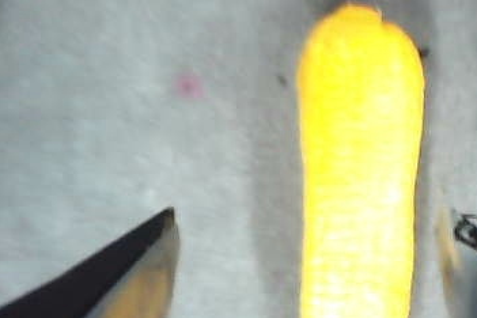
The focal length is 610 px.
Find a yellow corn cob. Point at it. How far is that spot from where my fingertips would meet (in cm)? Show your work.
Where the fingertips would meet: pixel (311, 225), depth ≈ 13.4 cm
Yellow corn cob: pixel (360, 68), depth ≈ 19.0 cm
Forward = object depth - fingertip depth = 19.0 - 13.4 = 5.6 cm
Right of the fingertips ≈ 1.5 cm
Down from the fingertips ≈ -3.8 cm
Total distance = √(forward² + right² + down²) = √(5.6² + 1.5² + (-3.8)²) = 6.9 cm
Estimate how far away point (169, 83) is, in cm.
23.5
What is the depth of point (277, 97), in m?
0.230
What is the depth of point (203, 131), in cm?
23.3
